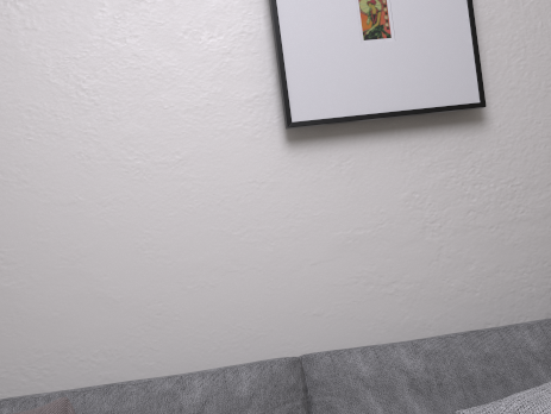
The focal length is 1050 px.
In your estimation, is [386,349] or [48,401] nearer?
[48,401]

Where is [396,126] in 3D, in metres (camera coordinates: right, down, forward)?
(0.34, -0.23, 3.01)

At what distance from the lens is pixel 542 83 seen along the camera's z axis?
3.10m

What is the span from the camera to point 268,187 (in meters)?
2.93

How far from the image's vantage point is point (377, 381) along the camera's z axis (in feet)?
8.52

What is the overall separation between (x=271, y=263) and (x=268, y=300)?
0.34ft

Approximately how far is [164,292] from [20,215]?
1.42ft

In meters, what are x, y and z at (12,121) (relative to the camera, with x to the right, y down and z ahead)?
(-0.70, -0.23, 2.83)

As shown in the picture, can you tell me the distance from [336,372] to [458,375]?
310 mm

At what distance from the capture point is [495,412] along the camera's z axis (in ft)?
7.82

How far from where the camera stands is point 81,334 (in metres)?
2.81

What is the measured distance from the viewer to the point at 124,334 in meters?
2.83

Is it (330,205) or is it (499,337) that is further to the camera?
(330,205)

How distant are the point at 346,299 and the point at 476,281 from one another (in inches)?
15.2

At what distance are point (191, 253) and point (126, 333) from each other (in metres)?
0.28

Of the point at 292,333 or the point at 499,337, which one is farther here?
the point at 292,333

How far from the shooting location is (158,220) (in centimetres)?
288

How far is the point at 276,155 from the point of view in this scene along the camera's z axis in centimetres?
295

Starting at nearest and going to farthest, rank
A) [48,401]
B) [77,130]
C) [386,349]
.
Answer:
1. [48,401]
2. [386,349]
3. [77,130]

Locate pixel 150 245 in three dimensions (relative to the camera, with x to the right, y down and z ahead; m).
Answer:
(-0.34, 0.11, 2.86)

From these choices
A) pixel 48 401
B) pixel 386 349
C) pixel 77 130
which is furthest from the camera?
pixel 77 130

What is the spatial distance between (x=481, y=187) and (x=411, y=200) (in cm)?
21

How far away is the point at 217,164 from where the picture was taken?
2.91 m
